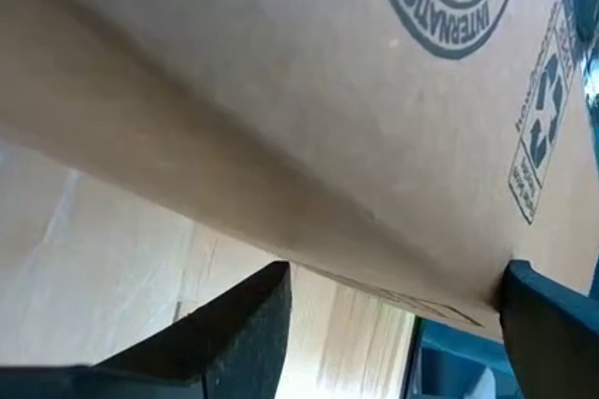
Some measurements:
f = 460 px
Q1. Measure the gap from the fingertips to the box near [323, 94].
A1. about 6.4 cm

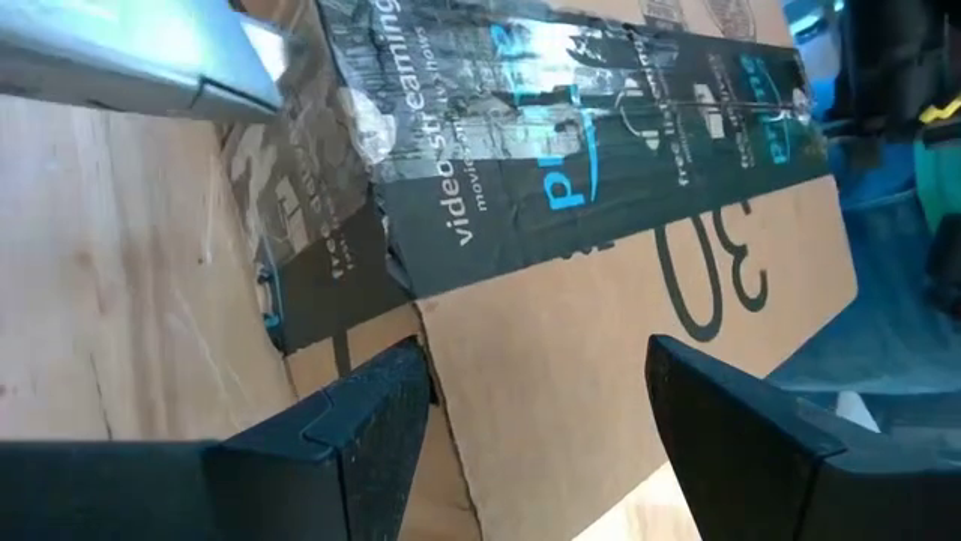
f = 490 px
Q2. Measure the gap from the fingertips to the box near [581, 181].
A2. about 5.3 cm

